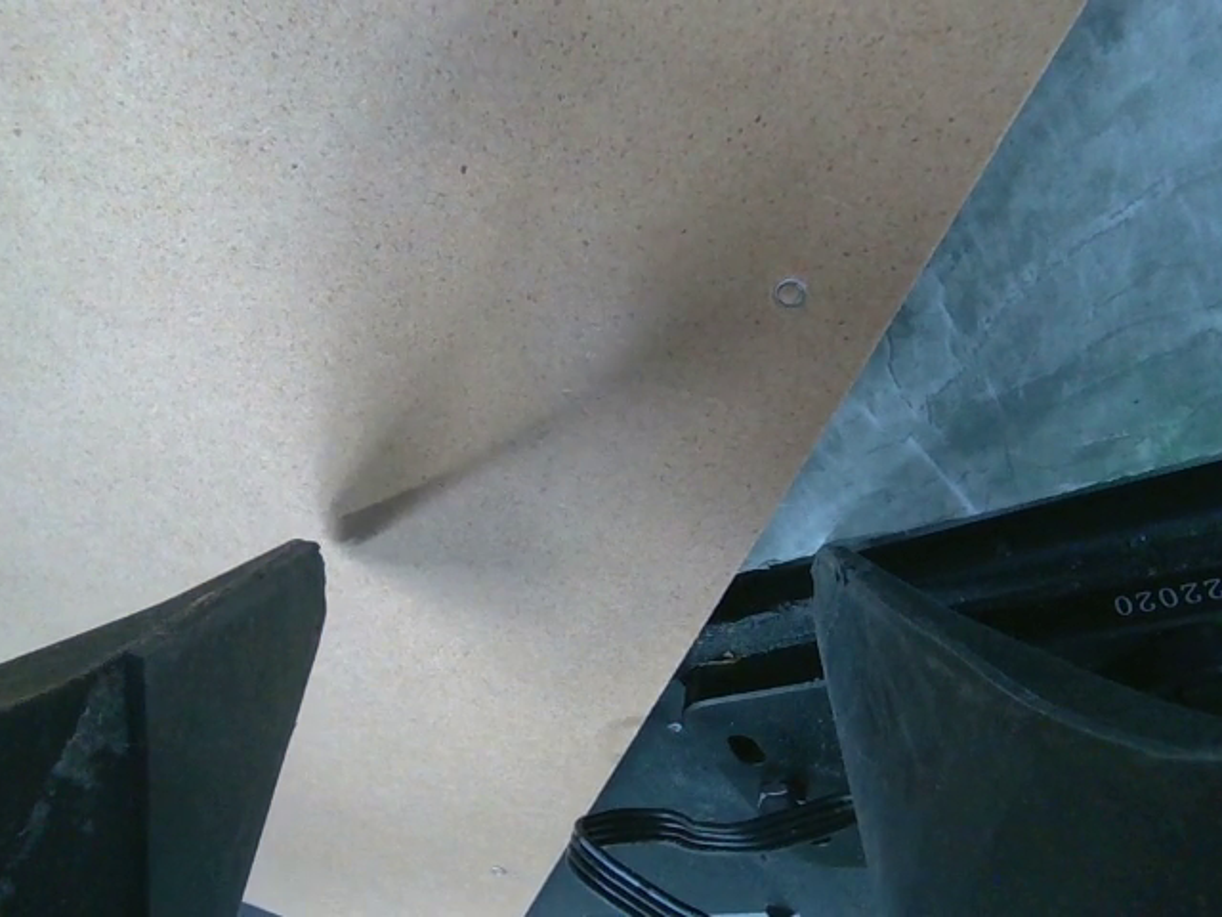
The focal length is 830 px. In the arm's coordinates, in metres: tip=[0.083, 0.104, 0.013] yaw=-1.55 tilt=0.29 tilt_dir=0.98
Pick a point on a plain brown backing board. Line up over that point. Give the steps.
Plain brown backing board: pixel (256, 276)
Spot straight below the gripper: (563, 558)
Gap right in the image ≈ -0.046 m
Gap up in the image ≈ 0.051 m
Image right, in the arm's axes = (cos(yaw), sin(yaw)) = (cos(-1.55), sin(-1.55)) = (0.021, -1.000)
Image up, in the arm's axes = (-sin(yaw), cos(yaw)) = (1.000, 0.021)
Move = gap right * image right + gap up * image up = -0.046 * (0.021, -1.000) + 0.051 * (1.000, 0.021) = (0.050, 0.047) m
Goal = tip + move = (0.083, 0.104) + (0.050, 0.047) = (0.133, 0.151) m
Distance to move = sqrt(0.050^2 + 0.047^2) = 0.069 m
Already lined up (within 0.02 m)? 0.069 >= 0.02, so no
